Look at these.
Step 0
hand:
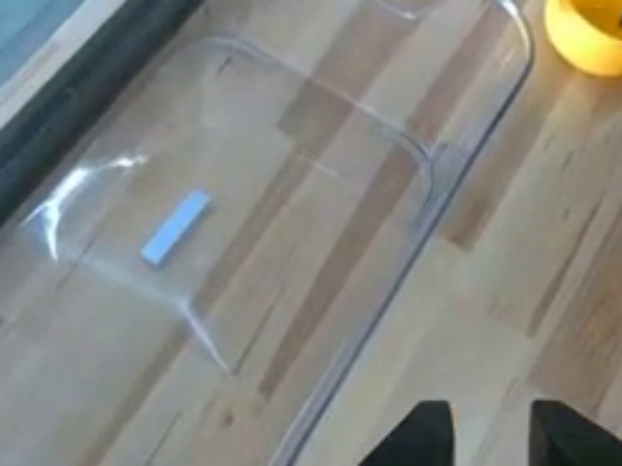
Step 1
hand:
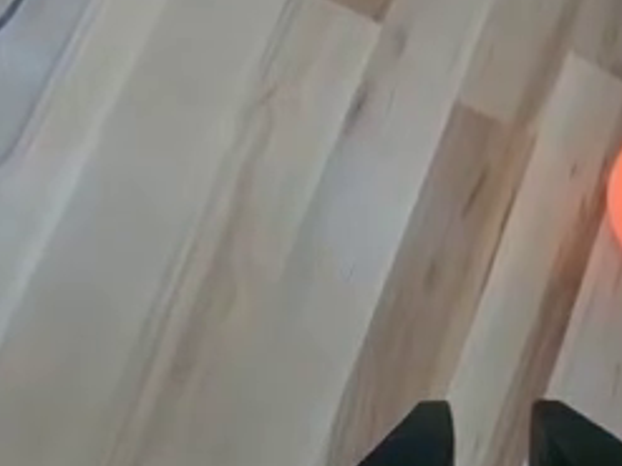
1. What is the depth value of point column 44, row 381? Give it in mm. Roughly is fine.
336 mm
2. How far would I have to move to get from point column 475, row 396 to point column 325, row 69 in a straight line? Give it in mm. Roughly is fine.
162 mm
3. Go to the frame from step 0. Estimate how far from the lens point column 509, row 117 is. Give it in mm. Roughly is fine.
433 mm
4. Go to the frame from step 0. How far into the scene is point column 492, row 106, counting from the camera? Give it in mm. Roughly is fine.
435 mm
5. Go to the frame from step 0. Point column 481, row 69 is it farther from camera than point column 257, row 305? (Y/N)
Y
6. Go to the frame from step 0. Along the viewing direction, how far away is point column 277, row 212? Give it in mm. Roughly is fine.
394 mm
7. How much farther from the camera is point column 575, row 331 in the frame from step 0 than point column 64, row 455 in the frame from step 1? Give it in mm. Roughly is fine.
52 mm
